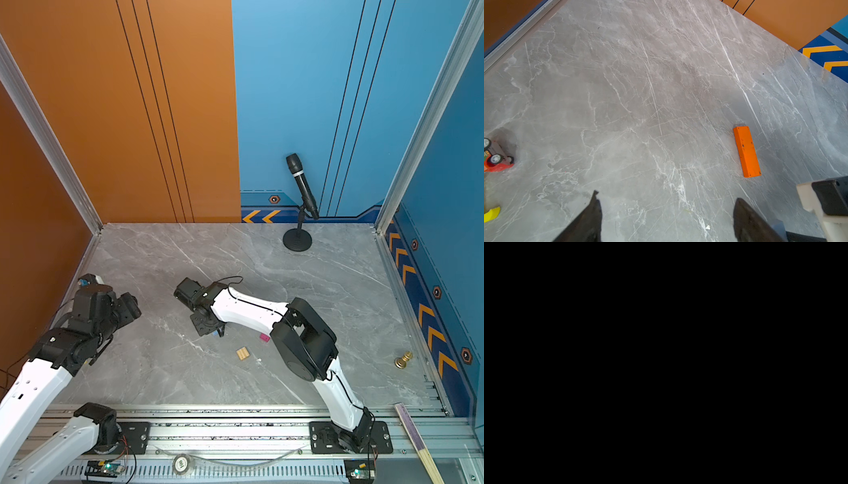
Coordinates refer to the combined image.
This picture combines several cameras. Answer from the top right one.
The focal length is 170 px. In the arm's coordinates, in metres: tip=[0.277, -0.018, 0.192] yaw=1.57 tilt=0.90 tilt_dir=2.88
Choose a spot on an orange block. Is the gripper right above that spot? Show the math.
Orange block: pixel (746, 151)
Spot straight below the gripper: (633, 194)
Error right in the picture ≈ 0.203 m
Error up in the picture ≈ 0.068 m
Picture right, in the arm's axes = (cos(yaw), sin(yaw)) = (cos(1.57), sin(1.57)) = (0.001, 1.000)
Picture up, in the arm's axes = (-sin(yaw), cos(yaw)) = (-1.000, 0.001)
Move = error right × picture right + error up × picture up = 0.203 × (0.001, 1.000) + 0.068 × (-1.000, 0.001) = (-0.068, 0.203) m
Target = tip + move = (0.277, -0.018) + (-0.068, 0.203) = (0.209, 0.185) m
Length of the move = √((-0.068)² + 0.203²) = 0.214 m
Lined up (within 0.02 m)? 0.214 ≥ 0.02, so no
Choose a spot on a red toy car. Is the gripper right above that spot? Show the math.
Red toy car: pixel (485, 156)
Spot straight below the gripper: (633, 194)
Error right in the picture ≈ -0.179 m
Error up in the picture ≈ 0.042 m
Picture right, in the arm's axes = (cos(yaw), sin(yaw)) = (cos(1.57), sin(1.57)) = (0.001, 1.000)
Picture up, in the arm's axes = (-sin(yaw), cos(yaw)) = (-1.000, 0.001)
Move = error right × picture right + error up × picture up = -0.179 × (0.001, 1.000) + 0.042 × (-1.000, 0.001) = (-0.042, -0.179) m
Target = tip + move = (0.277, -0.018) + (-0.042, -0.179) = (0.235, -0.197) m
Length of the move = √((-0.042)² + (-0.179)²) = 0.184 m
Lined up (within 0.02 m)? 0.184 ≥ 0.02, so no
